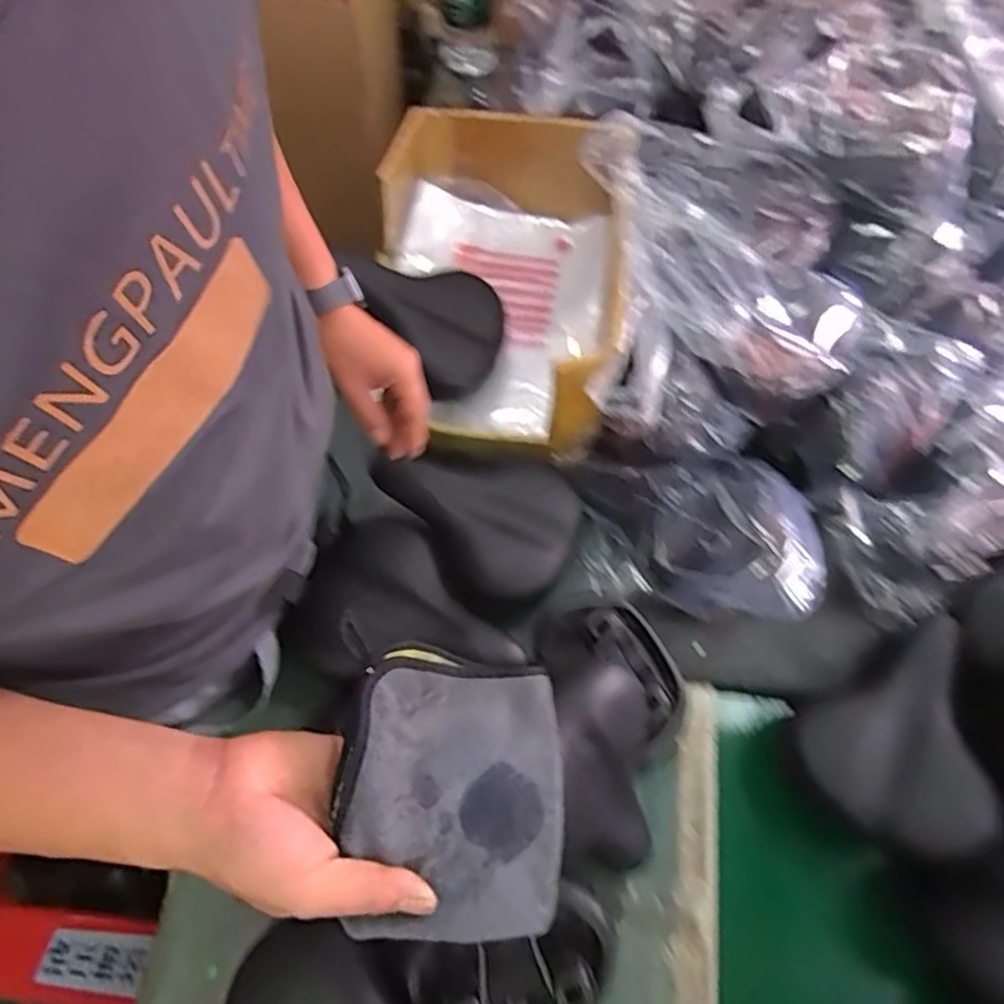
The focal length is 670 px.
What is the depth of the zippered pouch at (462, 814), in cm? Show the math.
Edge pixels: (432, 648), (432, 943)
True size ≈ 17.2 cm
Size in pixels = 943 - 648 = 295 px
Depth = focal length · true size / size in pixels = 670 · 17.2 / 295 = 39.1 cm
